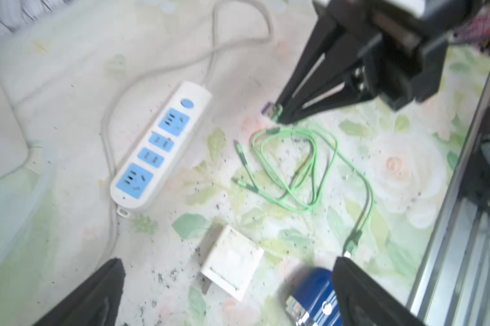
Camera-to-shaver near (313, 303) range? Use a full sentence. -> From the lens, the shaver near (313, 303) is about 23.0 centimetres away.
How wide is the white charger adapter near (232, 263) where the fingers would close on it? Use a full sentence. -> The width across the white charger adapter near (232, 263) works out to 5.5 centimetres.
Which of the white charger adapter near (232, 263) and the white power strip near (163, 144) is the camera farther from? Use a full sentence. -> When the white charger adapter near (232, 263) and the white power strip near (163, 144) are compared by camera distance, the farther is the white power strip.
